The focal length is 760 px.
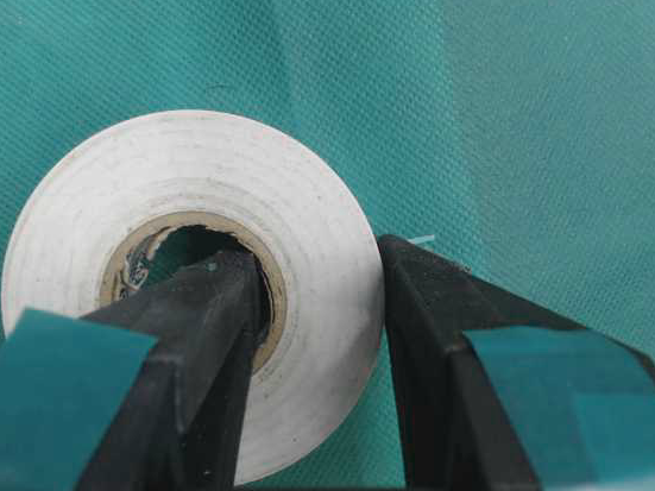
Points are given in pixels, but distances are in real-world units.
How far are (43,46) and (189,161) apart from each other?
46 mm

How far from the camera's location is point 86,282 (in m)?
0.144

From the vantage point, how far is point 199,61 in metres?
0.159

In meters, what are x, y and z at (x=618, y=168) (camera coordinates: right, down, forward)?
(0.065, -0.017, 0.171)

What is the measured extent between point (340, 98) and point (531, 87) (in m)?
0.043

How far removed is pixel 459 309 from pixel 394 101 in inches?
2.89

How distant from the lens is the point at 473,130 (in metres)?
0.166

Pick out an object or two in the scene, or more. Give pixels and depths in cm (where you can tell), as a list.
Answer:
- tape (195, 263)
- green table (534, 92): 16.7 cm

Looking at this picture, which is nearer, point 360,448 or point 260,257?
point 260,257

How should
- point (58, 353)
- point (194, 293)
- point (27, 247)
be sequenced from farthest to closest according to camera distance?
point (27, 247)
point (194, 293)
point (58, 353)

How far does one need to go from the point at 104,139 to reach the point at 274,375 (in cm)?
5.6

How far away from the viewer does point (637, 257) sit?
0.573ft

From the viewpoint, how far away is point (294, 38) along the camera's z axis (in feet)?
0.524

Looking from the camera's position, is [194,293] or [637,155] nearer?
[194,293]

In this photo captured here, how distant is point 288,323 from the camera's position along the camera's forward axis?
14.8cm

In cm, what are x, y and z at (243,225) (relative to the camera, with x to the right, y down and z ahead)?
(-1.6, -0.4, 14.3)

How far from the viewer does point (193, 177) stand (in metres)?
0.142

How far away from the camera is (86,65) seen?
0.519 feet
